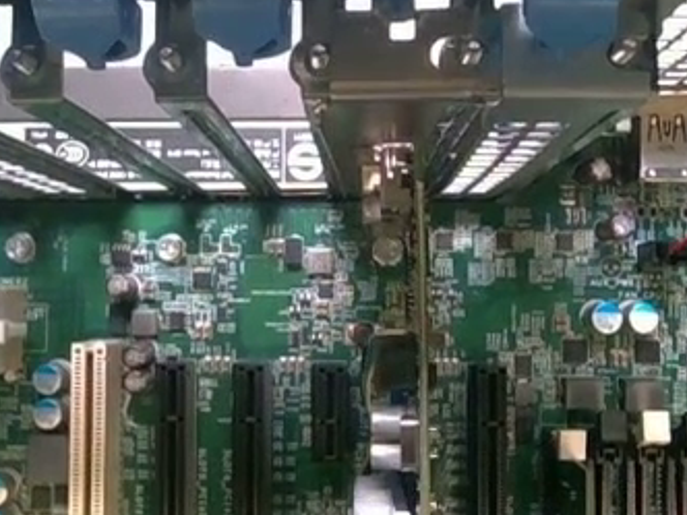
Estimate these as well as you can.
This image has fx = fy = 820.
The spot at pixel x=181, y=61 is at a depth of 0.110 meters.
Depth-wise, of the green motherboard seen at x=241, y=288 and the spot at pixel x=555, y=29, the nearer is the spot at pixel x=555, y=29.
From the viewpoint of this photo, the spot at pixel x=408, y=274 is 0.217 meters away.
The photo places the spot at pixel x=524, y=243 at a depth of 0.218 meters.
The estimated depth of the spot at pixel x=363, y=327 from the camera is 0.217 meters.
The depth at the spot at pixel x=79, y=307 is 0.219 meters.
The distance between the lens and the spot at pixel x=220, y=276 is 0.219 meters.
